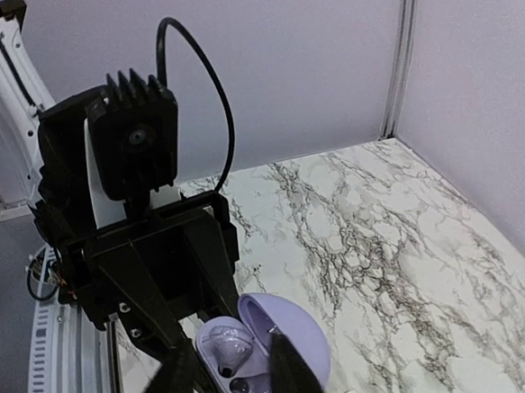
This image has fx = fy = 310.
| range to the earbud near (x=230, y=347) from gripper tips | 0.2 inches. |
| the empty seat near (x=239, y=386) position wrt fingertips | 0.1 inches right, then 0.5 inches down, then 0.3 inches back. |
